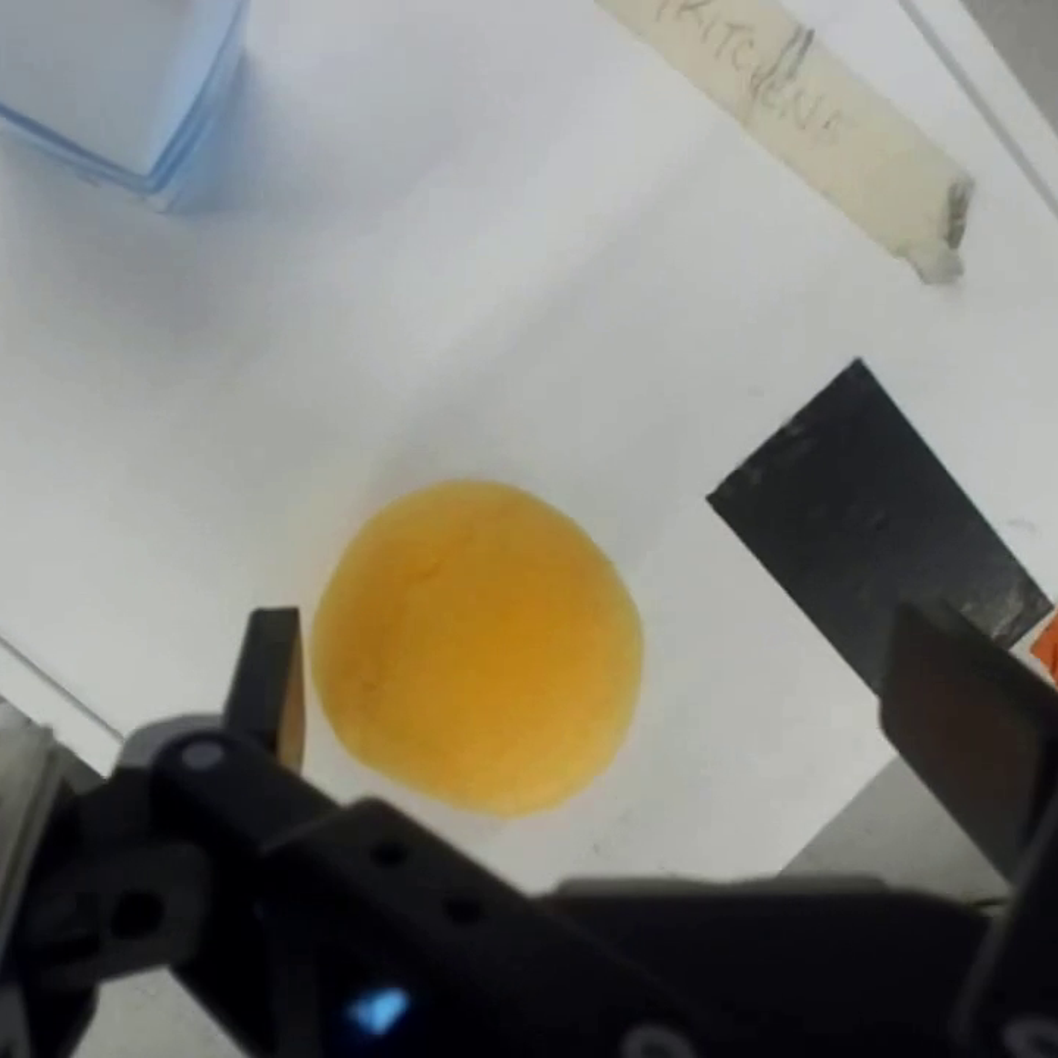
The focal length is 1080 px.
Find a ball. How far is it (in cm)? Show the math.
Pixel: (479, 647)
Edge pixels: (332, 572), (631, 721)
Size in the image = sqrt((631 - 332)^2 + (721 - 572)^2) = 334 px
True size: about 6.6 cm
Distance from the camera = focal length * true size / size in the image = 1080 * 6.6 / 334 = 21.3 cm
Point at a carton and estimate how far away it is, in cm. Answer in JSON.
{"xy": [83, 72], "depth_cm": 14.0}
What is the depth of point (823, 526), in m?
0.269
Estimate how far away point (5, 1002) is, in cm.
8.3
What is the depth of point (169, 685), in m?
0.246
